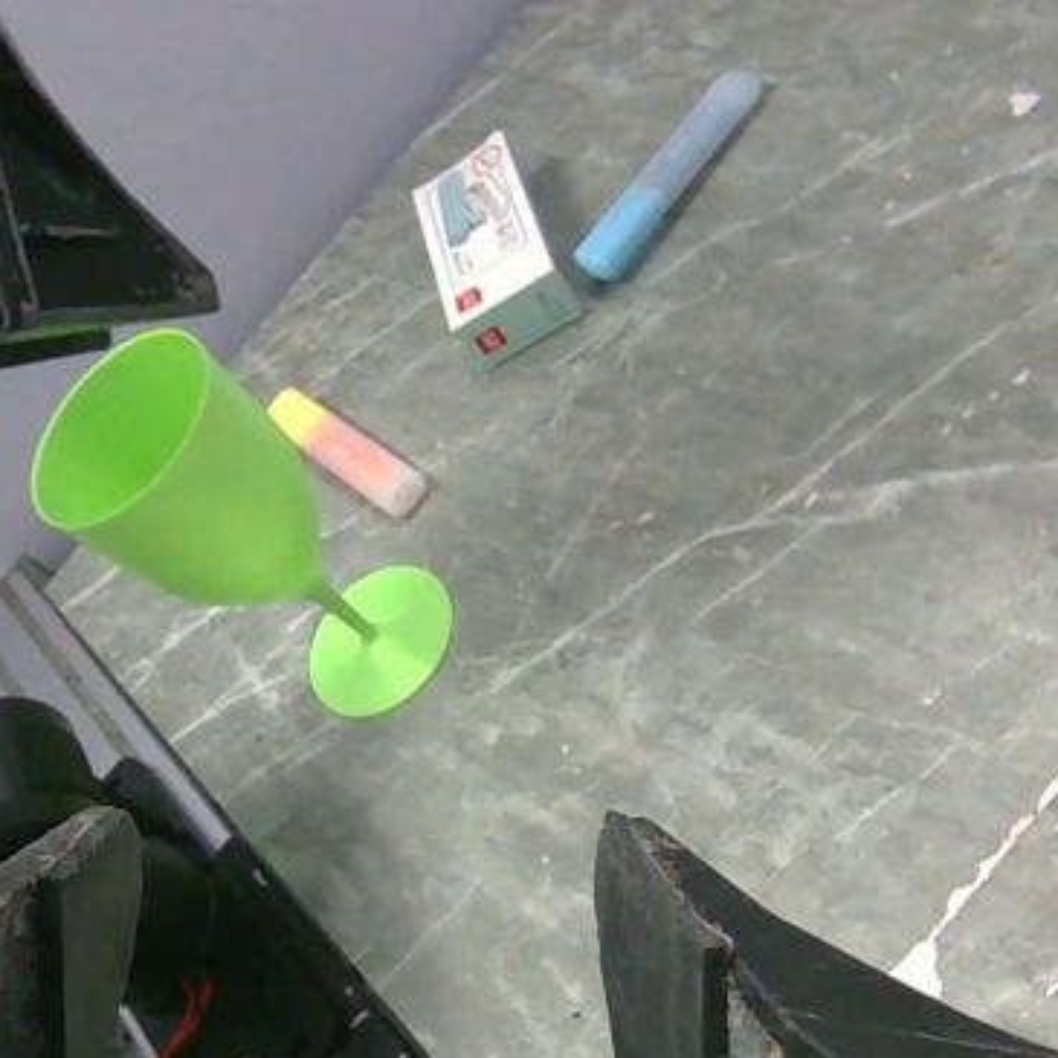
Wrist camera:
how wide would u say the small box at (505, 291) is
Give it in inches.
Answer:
2.1
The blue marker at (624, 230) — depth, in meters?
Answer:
0.566
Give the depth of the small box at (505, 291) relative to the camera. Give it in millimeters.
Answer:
566
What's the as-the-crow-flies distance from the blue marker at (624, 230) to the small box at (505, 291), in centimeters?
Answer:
6.1
